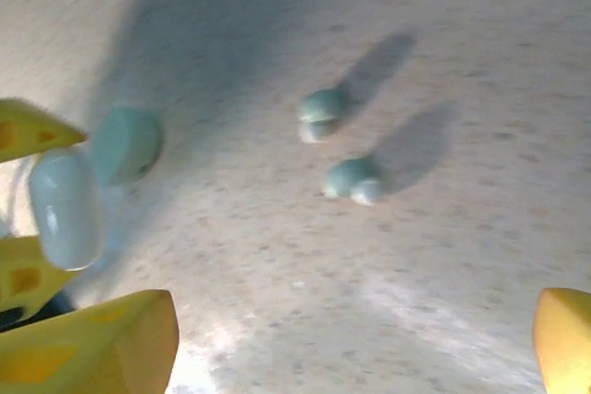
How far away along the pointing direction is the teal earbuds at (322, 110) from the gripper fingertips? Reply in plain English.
The forward distance from the fingertips along the approach axis to the teal earbuds at (322, 110) is 13.7 centimetres.
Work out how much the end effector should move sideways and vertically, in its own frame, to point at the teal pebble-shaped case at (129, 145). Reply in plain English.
To center the teal pebble-shaped case at (129, 145) on the tool axis, the gripper moves 13.9 centimetres left and 6.9 centimetres down.
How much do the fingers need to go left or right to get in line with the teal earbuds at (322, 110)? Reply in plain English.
For the fingers to line up with the teal earbuds at (322, 110), the hand should shift 1.3 centimetres left.
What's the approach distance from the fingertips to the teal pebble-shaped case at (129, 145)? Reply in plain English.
In the gripper's forward direction, the gap from the tips to the teal pebble-shaped case at (129, 145) measures 20.1 centimetres.
